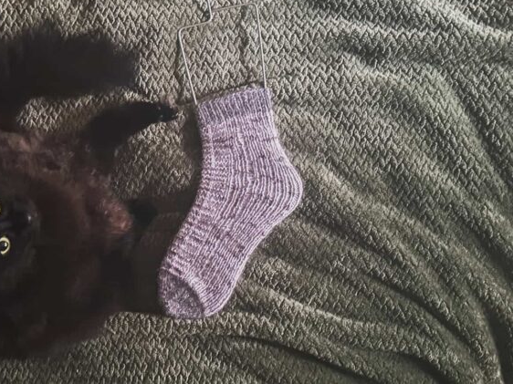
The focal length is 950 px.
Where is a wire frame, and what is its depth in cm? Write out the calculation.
Position in the image: (207, 22)
Edges: (183, 62), (259, 15)
Span in the image = √((259 − 183)² + (62 − 15)²) = 89 px
Real span ≈ 9.8 cm
Depth = focal length × real span ÷ span in the image = 950 × 9.8 ÷ 89 = 104.6 cm
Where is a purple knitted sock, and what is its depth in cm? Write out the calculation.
Position in the image: (229, 203)
Edges: (191, 316), (267, 90)
Span in the image = √((267 − 191)² + (316 − 90)²) = 238 px
Real span ≈ 26.2 cm
Depth = focal length × real span ÷ span in the image = 950 × 26.2 ÷ 238 = 104.6 cm
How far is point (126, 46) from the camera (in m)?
1.050
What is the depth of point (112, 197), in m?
1.051
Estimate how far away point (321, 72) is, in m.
1.043
